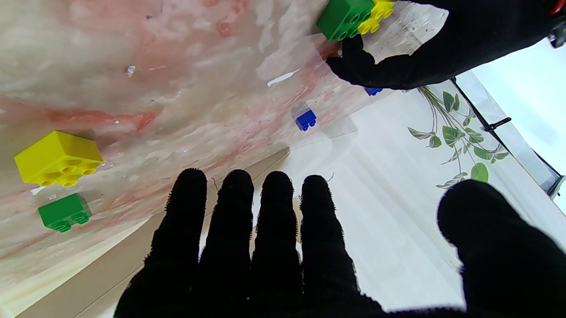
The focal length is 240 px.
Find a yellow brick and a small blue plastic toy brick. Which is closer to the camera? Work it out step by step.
Yellow brick: pixel (62, 158), depth ≈ 14.7 cm
Small blue plastic toy brick: pixel (305, 120), depth ≈ 44.4 cm
Depths: 14.7 < 44.4
Closer to the camera: yellow brick
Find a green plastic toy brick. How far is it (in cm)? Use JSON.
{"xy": [65, 212], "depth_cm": 22.7}
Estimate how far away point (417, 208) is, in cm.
70.6
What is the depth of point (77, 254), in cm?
39.2
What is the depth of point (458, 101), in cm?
95.8
